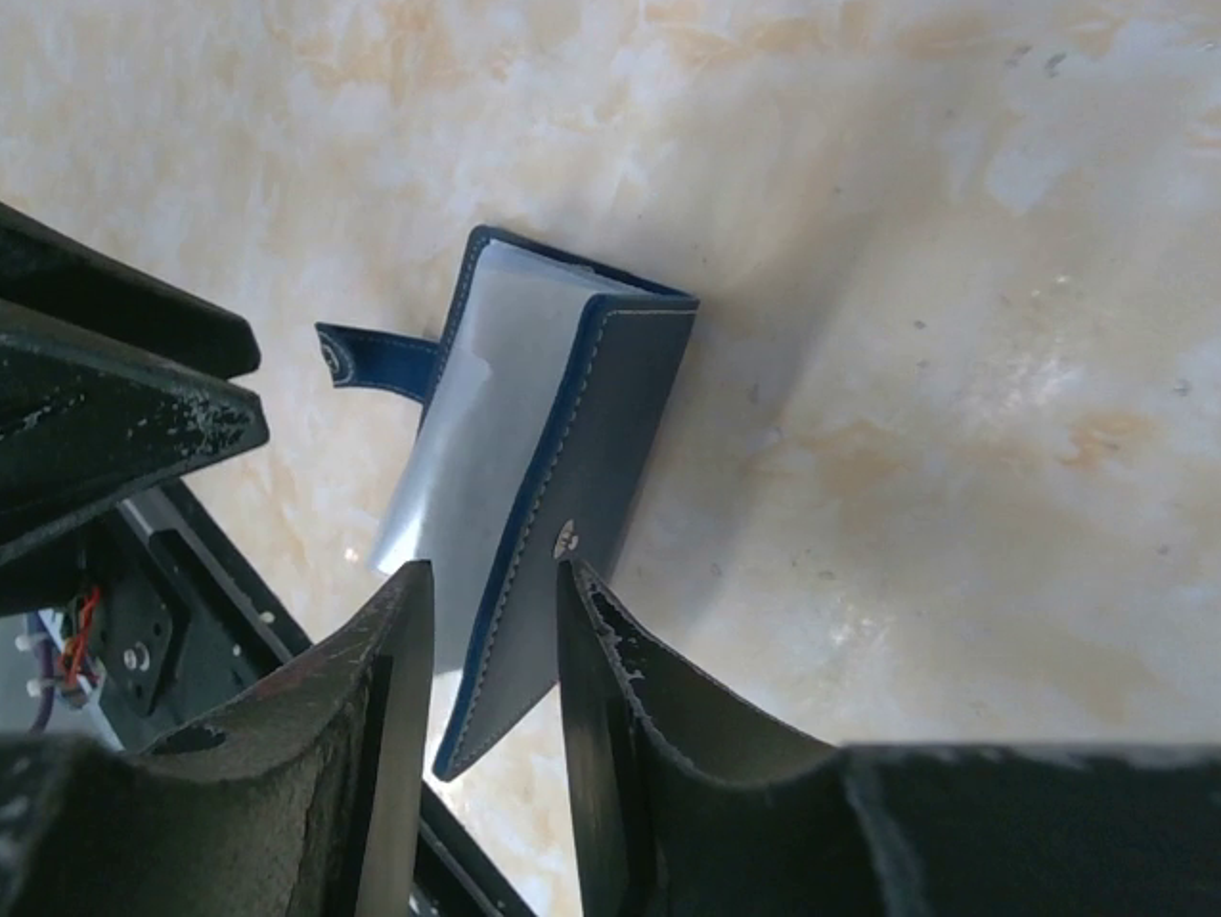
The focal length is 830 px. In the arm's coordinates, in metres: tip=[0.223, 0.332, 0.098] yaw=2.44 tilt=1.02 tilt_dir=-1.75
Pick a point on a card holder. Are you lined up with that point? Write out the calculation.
Card holder: pixel (542, 381)
Going straight down, the gripper lands at: (706, 533)
Error right in the image: about -0.012 m
Error up in the image: about 0.037 m
Image right, in the arm's axes = (cos(yaw), sin(yaw)) = (cos(2.44), sin(2.44)) = (-0.764, 0.645)
Image up, in the arm's axes = (-sin(yaw), cos(yaw)) = (-0.645, -0.764)
Move = error right * image right + error up * image up = -0.012 * (-0.764, 0.645) + 0.037 * (-0.645, -0.764) = (-0.015, -0.036) m
Goal = tip + move = (0.223, 0.332) + (-0.015, -0.036) = (0.208, 0.296) m
Length of the move = sqrt((-0.015)^2 + (-0.036)^2) = 0.039 m
Lined up (within 0.02 m)? 0.039 >= 0.02, so no
